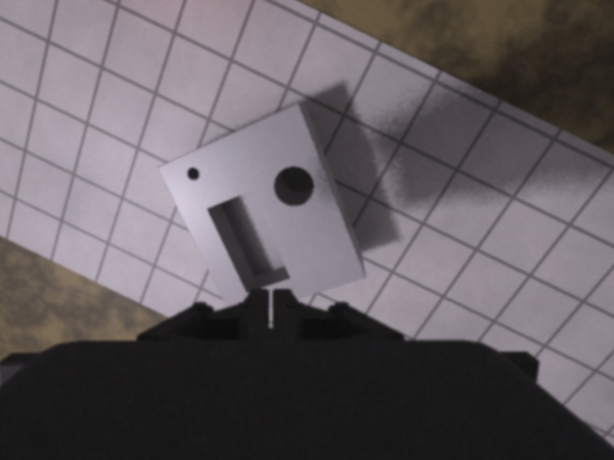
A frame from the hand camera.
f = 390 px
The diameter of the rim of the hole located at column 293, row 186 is 0.8 in.
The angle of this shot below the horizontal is 72°.
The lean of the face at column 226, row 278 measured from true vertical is 90°.
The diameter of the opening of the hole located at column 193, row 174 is 0.3 in.
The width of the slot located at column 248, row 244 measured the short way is 1.1 in.
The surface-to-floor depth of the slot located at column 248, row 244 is 0.9 in.
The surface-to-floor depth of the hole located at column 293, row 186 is 1.4 in.
